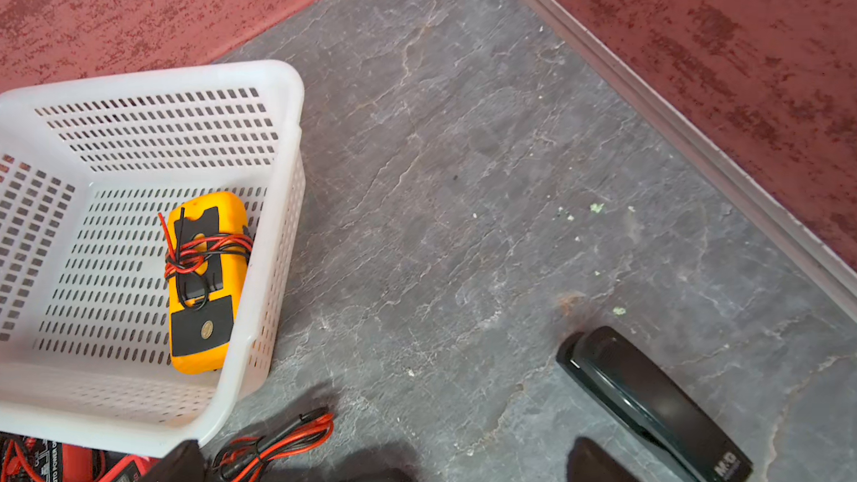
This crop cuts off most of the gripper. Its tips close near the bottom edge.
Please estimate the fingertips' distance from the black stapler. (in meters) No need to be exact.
0.20

